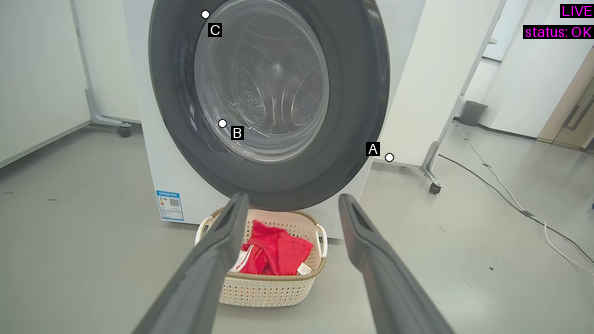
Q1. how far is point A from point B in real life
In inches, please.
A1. ~32.9 in

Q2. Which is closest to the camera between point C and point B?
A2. point C

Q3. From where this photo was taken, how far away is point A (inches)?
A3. ~42.7 in

